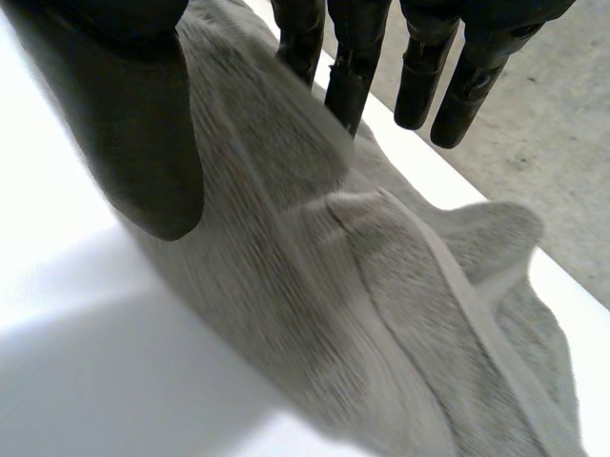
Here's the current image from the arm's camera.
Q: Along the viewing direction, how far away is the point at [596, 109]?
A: ~514mm
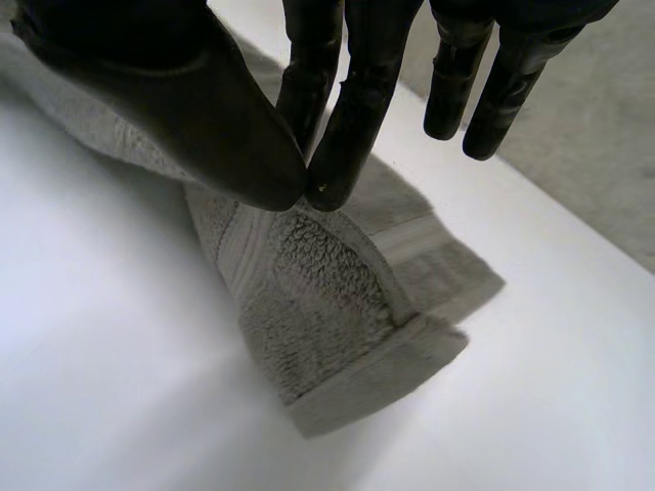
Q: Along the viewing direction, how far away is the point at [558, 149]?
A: ~633mm
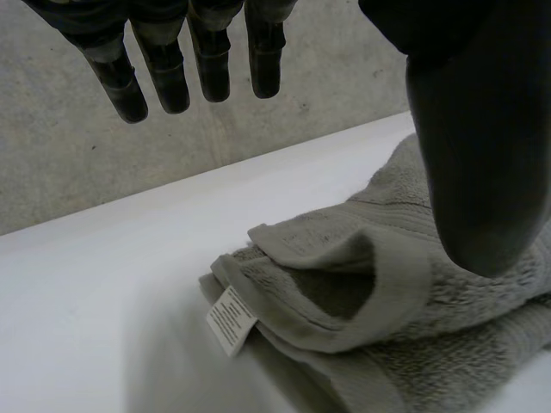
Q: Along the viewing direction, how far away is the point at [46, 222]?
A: ~565mm
